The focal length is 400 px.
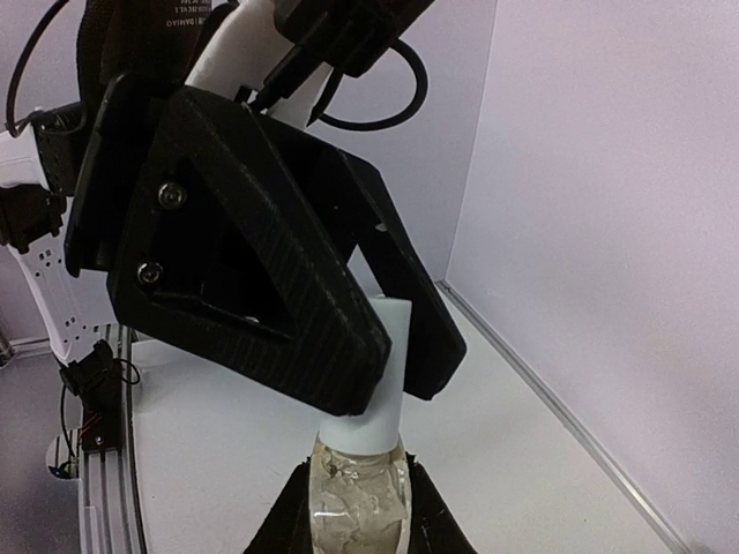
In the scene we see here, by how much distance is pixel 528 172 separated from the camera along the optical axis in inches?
27.50

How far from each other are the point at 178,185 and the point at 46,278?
1.461 ft

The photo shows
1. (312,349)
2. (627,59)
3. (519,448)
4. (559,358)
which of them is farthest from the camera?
(559,358)

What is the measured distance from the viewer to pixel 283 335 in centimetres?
8.4

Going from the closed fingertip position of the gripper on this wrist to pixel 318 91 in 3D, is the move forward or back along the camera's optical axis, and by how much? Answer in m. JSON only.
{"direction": "forward", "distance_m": 0.038}

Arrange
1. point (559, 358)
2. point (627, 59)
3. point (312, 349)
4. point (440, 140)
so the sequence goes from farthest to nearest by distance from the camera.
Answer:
point (440, 140), point (559, 358), point (627, 59), point (312, 349)

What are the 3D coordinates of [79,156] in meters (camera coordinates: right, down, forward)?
(-0.149, -0.064, 0.167)

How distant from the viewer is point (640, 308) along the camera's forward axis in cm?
51.8

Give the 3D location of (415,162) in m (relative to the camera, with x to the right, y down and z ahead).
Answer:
(0.111, -0.239, 0.792)

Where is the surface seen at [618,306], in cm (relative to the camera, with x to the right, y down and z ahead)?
(42.1, 4.7, 55.7)

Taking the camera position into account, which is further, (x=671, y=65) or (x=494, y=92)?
(x=494, y=92)

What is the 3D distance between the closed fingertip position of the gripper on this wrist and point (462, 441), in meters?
0.58

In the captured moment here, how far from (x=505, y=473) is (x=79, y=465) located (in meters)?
0.67

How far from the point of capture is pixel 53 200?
359mm

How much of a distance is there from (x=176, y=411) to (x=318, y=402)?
62.9cm

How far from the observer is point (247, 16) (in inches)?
4.05

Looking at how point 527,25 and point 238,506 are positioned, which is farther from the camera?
point 527,25

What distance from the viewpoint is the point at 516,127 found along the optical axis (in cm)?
69.8

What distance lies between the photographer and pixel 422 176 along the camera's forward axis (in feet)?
2.68

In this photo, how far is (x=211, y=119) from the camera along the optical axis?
84mm

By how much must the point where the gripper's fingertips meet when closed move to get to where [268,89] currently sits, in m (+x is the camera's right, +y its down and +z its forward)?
(-0.032, -0.113, 0.024)

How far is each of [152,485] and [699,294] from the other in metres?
0.83

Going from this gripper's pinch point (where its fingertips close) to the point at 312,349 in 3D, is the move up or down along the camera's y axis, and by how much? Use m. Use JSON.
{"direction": "up", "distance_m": 0.037}

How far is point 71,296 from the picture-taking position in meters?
0.42

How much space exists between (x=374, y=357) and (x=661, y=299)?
607 mm

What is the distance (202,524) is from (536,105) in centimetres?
87.3

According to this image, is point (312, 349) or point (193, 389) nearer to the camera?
point (312, 349)
